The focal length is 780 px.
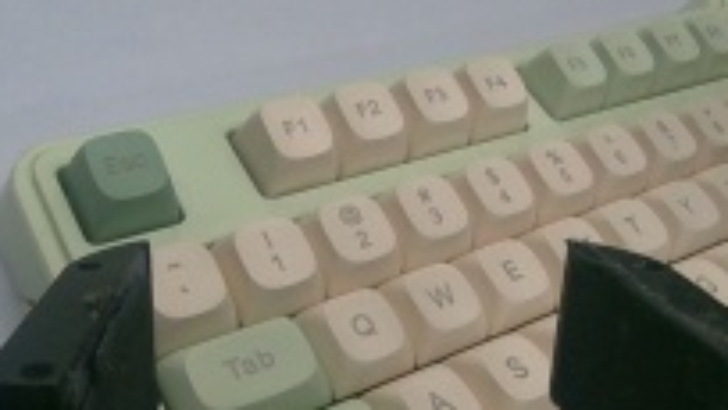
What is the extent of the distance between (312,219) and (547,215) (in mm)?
58

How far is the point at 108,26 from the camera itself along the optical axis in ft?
0.77

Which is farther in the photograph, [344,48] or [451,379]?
[344,48]

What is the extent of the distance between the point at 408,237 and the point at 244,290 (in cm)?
3.8

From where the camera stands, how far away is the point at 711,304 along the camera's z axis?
84 millimetres

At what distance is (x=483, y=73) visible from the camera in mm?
194

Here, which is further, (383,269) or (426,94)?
(426,94)

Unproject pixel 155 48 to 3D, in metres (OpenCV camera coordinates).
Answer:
(-0.063, -0.047, 0.234)

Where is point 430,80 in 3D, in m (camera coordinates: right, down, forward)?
(0.015, -0.028, 0.186)

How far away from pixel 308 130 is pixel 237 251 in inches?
1.43

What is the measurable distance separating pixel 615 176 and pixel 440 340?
0.224 ft

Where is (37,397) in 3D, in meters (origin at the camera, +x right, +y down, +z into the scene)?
(-0.029, 0.017, 0.065)

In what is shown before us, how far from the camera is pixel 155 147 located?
147 mm

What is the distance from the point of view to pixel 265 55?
245 millimetres

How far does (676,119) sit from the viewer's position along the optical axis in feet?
0.68

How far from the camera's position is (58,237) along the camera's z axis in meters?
0.14

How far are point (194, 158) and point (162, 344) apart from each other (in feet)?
0.16

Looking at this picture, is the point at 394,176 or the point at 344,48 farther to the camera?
the point at 344,48

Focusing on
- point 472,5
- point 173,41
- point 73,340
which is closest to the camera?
point 73,340

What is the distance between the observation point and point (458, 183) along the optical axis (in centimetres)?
17.2

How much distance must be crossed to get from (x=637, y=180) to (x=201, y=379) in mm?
120

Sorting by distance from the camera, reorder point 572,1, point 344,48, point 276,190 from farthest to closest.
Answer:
point 572,1 → point 344,48 → point 276,190

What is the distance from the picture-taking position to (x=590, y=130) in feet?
0.64
